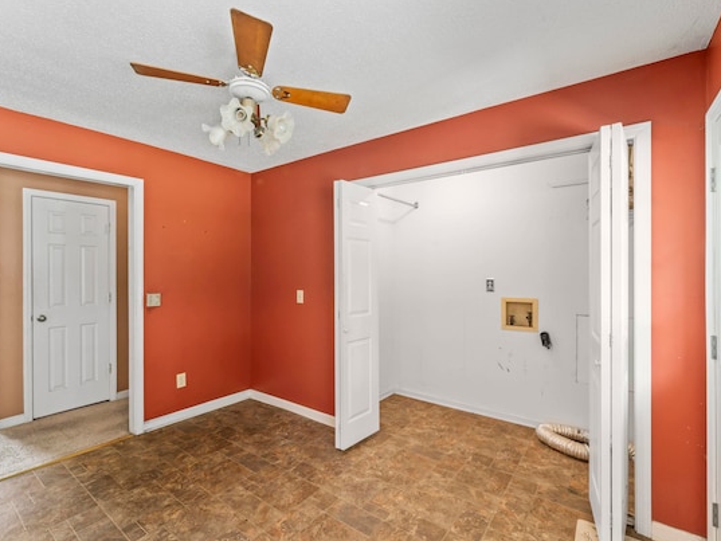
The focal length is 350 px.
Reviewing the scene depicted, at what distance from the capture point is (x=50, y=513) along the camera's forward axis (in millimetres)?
1964

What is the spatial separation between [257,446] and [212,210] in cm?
227

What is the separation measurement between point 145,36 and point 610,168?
2.28 meters

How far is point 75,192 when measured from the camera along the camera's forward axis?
354cm

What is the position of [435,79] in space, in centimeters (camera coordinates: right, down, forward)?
(43, -111, 210)

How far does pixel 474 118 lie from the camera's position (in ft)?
8.16

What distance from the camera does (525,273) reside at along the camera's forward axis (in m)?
3.35

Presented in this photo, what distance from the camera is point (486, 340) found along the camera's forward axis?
11.6ft

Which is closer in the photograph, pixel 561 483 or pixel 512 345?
pixel 561 483

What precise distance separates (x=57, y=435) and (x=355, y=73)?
12.2 ft

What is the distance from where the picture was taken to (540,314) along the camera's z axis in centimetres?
329

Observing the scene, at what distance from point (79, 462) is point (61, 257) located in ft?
6.82

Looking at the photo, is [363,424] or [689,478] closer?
[689,478]

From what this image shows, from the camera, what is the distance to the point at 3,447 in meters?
2.67

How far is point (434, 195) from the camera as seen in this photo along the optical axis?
3825 millimetres

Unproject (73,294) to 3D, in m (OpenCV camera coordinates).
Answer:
(-2.99, 0.25, 3.55)

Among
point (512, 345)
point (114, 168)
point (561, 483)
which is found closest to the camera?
point (561, 483)

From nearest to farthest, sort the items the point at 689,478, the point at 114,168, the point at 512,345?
the point at 689,478
the point at 114,168
the point at 512,345

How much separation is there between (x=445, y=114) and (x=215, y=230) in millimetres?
2447

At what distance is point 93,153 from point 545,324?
13.3 ft

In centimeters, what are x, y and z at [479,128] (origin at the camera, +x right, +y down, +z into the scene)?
(81, -97, 247)

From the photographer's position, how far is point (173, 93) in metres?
2.17

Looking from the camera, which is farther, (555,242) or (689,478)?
(555,242)
